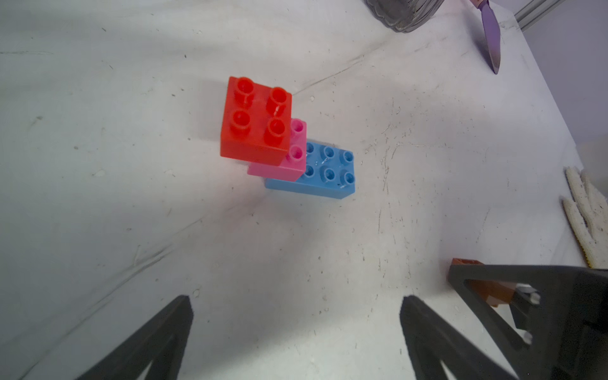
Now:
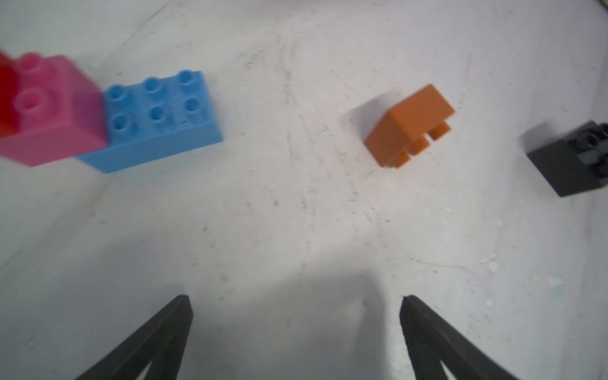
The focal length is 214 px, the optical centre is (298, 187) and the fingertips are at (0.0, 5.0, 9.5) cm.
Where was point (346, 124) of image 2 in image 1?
[413, 222]
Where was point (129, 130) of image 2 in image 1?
[312, 178]
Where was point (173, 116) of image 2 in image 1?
[335, 178]
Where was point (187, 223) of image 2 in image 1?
[309, 248]
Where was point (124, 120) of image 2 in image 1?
[312, 170]
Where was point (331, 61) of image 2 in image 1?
[413, 172]
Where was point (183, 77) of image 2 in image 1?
[348, 156]
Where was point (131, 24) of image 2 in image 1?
[301, 83]
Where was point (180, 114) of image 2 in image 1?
[339, 179]
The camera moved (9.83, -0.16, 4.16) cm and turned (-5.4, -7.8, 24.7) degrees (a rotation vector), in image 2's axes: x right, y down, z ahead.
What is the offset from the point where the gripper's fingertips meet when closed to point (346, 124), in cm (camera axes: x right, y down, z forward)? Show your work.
Match in image 1: (413, 222)
Lens distortion: small
Without the rotation = (413, 222) rotated by (5.4, 7.8, -24.7) degrees = (453, 142)
Parallax in x = 453 - 346 = 107 px
Pixels from centre = 453 - 298 = 155 px
Depth = (focal length · move right - pixels from centre · move ahead) / parallax = (214 · 9.83 - 155 · 4.16) / 107 = (2103.62 - 644.8) / 107 = 1458.82 / 107 = 13.6 cm
Right of the camera ≈ 3.1 cm
Down from the camera ≈ -3.7 cm
From the fingertips = (right, down, depth) - fingertips = (3.1, -3.7, 13.6) - (0.0, 5.0, 9.5) = (3.1, -8.7, 4.1) cm
Between the fingers? no
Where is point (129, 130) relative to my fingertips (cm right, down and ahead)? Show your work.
Match in image 1: (312, 178)
Lens distortion: small
Without the rotation = (312, 178) rotated by (5.4, 7.8, -24.7) degrees = (332, 146)
Parallax in x = 332 - 129 = 203 px
Pixels from centre = 332 - 298 = 34 px
Depth = (focal length · move right - pixels from centre · move ahead) / parallax = (214 · 9.83 - 34 · 4.16) / 203 = (2103.62 - 141.44) / 203 = 1962.18 / 203 = 9.7 cm
Right of the camera ≈ -7.6 cm
Down from the camera ≈ -2.4 cm
From the fingertips = (right, down, depth) - fingertips = (-7.6, -2.4, 9.7) - (0.0, 5.0, 9.5) = (-7.6, -7.4, 0.2) cm
Between the fingers? no
